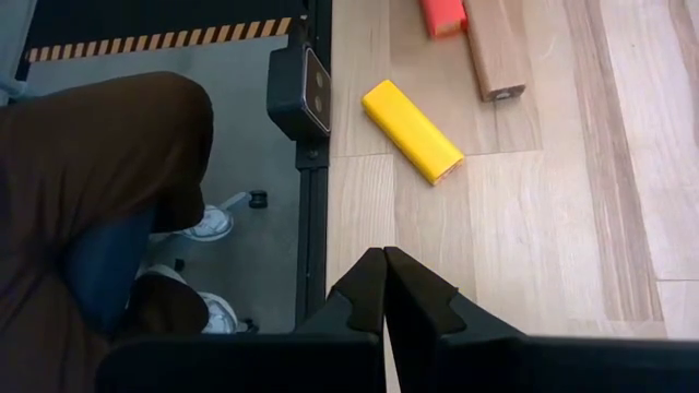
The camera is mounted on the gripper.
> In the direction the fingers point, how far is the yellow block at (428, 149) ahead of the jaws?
11.7 cm from the fingertips.
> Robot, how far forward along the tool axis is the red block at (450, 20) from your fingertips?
It's 16.7 cm.
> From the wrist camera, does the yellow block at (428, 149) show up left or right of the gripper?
Hmm, right.
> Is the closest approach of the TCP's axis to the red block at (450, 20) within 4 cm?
No.
